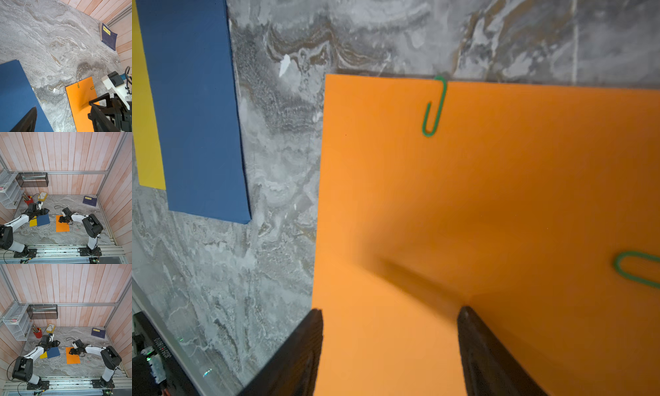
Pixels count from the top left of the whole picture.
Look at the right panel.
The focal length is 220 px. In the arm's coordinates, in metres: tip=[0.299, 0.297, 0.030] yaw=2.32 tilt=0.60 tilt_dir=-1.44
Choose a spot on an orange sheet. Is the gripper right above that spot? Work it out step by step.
Orange sheet: pixel (517, 192)
Going straight down, the gripper lands at: (407, 304)
Error right in the image ≈ 0.043 m
Error up in the image ≈ 0.054 m
Image right, in the arm's axes = (cos(yaw), sin(yaw)) = (cos(2.32), sin(2.32)) = (-0.681, 0.732)
Image up, in the arm's axes = (-sin(yaw), cos(yaw)) = (-0.732, -0.681)
Move = error right × image right + error up × image up = 0.043 × (-0.681, 0.732) + 0.054 × (-0.732, -0.681) = (-0.069, -0.005) m
Goal = tip + move = (0.299, 0.297) + (-0.069, -0.005) = (0.230, 0.292) m
Length of the move = √((-0.069)² + (-0.005)²) = 0.069 m
Lined up (within 0.02 m)? 0.069 ≥ 0.02, so no
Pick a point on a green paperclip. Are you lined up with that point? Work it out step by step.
Green paperclip: pixel (435, 106)
Going straight down, the gripper lands at: (407, 304)
Error right in the image ≈ 0.012 m
Error up in the image ≈ 0.085 m
Image right, in the arm's axes = (cos(yaw), sin(yaw)) = (cos(2.32), sin(2.32)) = (-0.681, 0.732)
Image up, in the arm's axes = (-sin(yaw), cos(yaw)) = (-0.732, -0.681)
Move = error right × image right + error up × image up = 0.012 × (-0.681, 0.732) + 0.085 × (-0.732, -0.681) = (-0.070, -0.049) m
Goal = tip + move = (0.299, 0.297) + (-0.070, -0.049) = (0.229, 0.248) m
Length of the move = √((-0.070)² + (-0.049)²) = 0.085 m
Lined up (within 0.02 m)? 0.085 ≥ 0.02, so no
